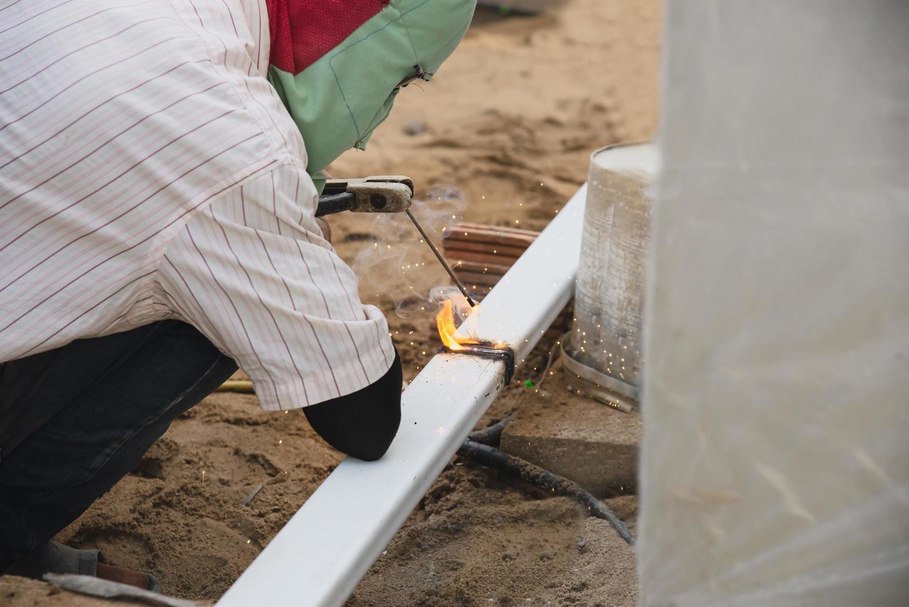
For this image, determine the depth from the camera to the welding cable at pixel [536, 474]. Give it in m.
1.88 m.
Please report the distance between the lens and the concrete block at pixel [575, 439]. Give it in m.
1.90 m.
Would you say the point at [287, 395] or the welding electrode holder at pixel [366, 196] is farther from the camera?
The welding electrode holder at pixel [366, 196].
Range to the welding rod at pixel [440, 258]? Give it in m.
1.92 m.
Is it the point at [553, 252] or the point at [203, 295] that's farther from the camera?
The point at [553, 252].
